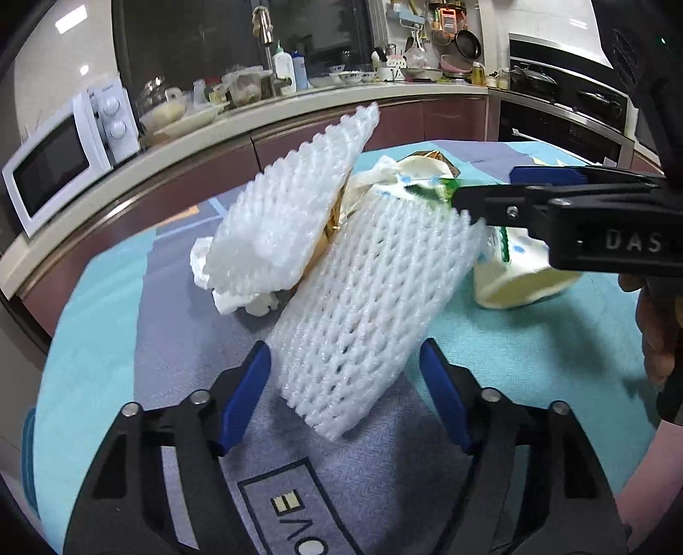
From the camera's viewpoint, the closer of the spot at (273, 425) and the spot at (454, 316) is the spot at (273, 425).
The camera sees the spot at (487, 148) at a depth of 328 millimeters.
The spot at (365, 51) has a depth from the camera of 1230 millimeters.
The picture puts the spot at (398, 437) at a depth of 90 millimeters.
